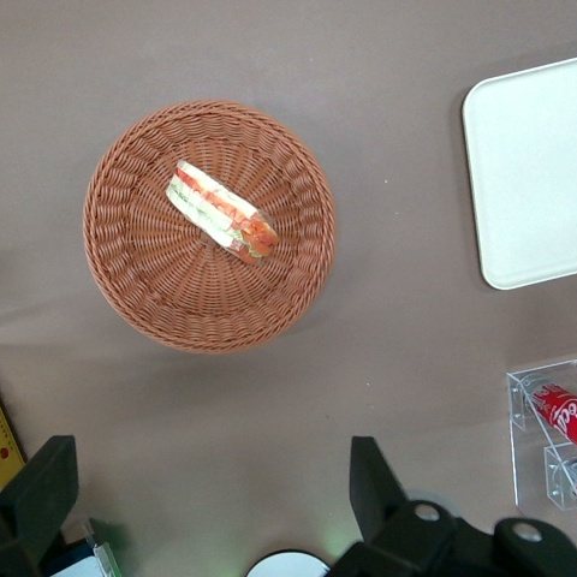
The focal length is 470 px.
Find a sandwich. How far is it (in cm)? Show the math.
Position in the image: (220, 215)
Endpoints: (206, 233), (233, 194)
Apparent span = sqrt((233 - 206)**2 + (233 - 194)**2) = 47 px
True span ~ 5.0 cm
Distance from the camera = focal length * true span / apparent span = 470 * 5.0 / 47 = 50.0 cm
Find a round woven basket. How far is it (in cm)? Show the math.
Position in the image: (128, 251)
Endpoints: (83, 227), (335, 227)
Apparent span = 335 - 83 = 252 px
True span ~ 29.3 cm
Distance from the camera = focal length * true span / apparent span = 470 * 29.3 / 252 = 54.6 cm
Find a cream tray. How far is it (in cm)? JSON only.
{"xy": [557, 168], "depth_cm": 58.8}
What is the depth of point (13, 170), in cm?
57.3
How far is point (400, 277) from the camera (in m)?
0.62
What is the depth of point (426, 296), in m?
0.62
